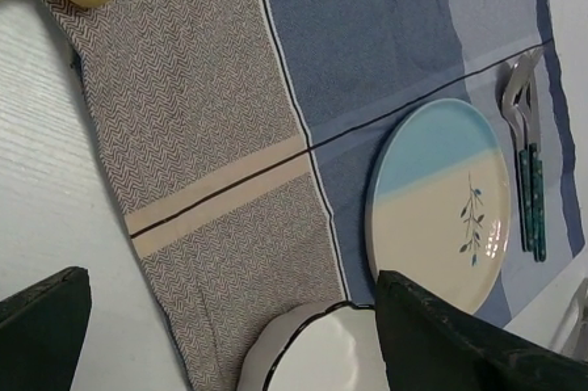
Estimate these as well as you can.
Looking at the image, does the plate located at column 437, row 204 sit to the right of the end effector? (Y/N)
Y.

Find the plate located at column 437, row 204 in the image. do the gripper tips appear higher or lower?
Lower.

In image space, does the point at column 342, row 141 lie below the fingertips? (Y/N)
N.

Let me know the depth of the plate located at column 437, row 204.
46.1 centimeters.

